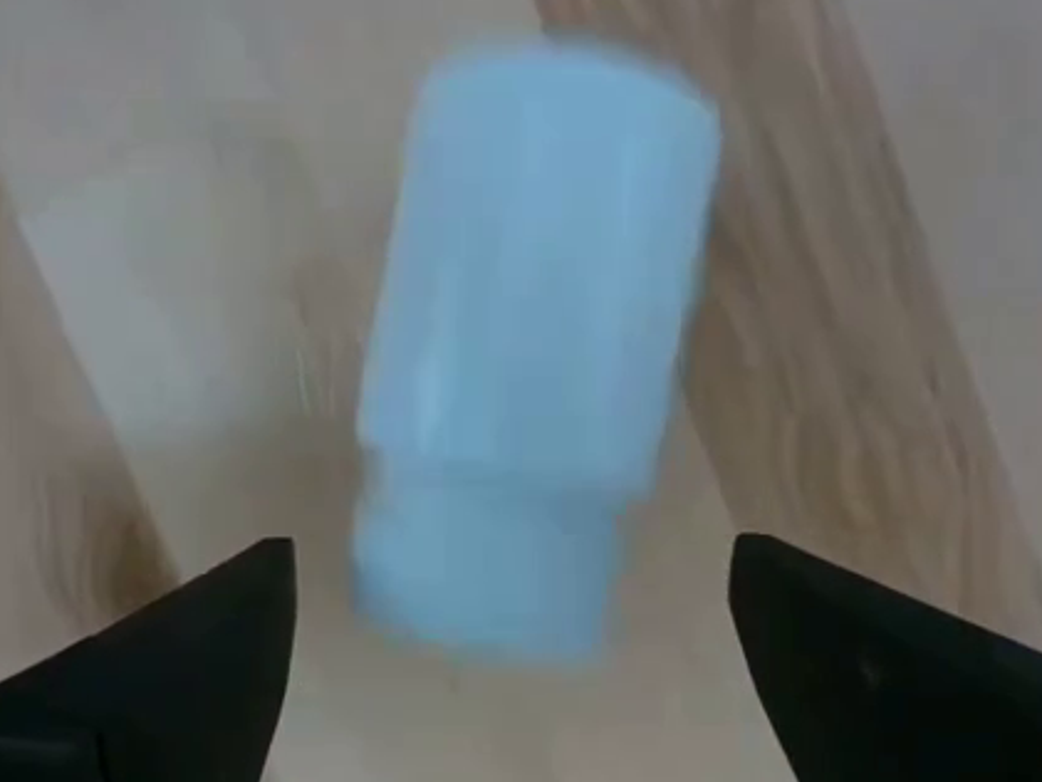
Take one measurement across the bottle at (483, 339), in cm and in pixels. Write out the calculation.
True size ≈ 3.7 cm
Opposite edges: (378, 319), (672, 375)
Size in pixels = sqrt((672 - 378)^2 + (375 - 319)^2) = 299 px
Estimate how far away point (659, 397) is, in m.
0.098
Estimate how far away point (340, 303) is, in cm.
12.7
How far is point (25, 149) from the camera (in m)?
0.123
